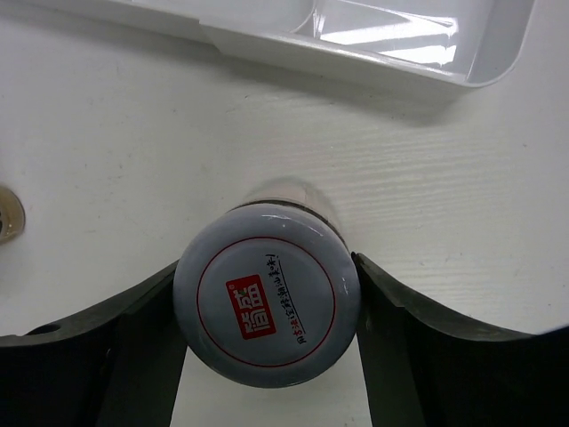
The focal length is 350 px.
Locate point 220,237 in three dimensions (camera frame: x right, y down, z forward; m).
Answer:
(-0.020, 0.006, 0.105)

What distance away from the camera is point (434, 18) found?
0.580 feet

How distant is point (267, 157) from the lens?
198 millimetres

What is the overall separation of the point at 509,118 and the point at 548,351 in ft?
0.598

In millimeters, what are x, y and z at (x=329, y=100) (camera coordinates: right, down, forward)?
(23, -63, 190)

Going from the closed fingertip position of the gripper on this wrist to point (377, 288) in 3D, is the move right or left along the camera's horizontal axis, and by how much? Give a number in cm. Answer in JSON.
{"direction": "right", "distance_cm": 3.2}

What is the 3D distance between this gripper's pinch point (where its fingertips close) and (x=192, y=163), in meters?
0.087

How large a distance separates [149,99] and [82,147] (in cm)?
5.1

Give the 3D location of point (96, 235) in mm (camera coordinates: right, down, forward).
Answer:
(-116, 12, 214)

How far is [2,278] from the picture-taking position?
8.83 inches

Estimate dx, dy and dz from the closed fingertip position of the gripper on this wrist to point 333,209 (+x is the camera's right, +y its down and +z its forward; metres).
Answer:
(0.032, -0.023, 0.050)

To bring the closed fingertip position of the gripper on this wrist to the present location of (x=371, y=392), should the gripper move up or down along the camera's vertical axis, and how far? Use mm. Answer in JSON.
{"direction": "down", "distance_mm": 37}

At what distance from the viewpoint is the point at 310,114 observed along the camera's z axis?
0.192 meters

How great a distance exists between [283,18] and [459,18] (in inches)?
3.52

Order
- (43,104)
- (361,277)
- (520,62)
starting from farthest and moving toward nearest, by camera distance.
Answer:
(43,104)
(520,62)
(361,277)

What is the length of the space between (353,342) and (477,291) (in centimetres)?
7.8

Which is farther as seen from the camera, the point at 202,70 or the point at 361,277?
the point at 202,70

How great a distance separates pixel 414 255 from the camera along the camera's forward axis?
0.200 metres

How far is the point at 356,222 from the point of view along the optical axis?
0.199 m

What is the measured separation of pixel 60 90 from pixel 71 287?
0.120 meters

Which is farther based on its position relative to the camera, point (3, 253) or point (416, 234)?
point (3, 253)

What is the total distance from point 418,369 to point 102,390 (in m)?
0.064

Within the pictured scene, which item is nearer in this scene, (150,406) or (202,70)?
(150,406)

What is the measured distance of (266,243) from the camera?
0.341ft

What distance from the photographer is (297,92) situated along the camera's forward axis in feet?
0.624

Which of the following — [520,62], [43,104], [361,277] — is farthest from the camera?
[43,104]

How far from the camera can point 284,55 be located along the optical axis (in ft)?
0.554
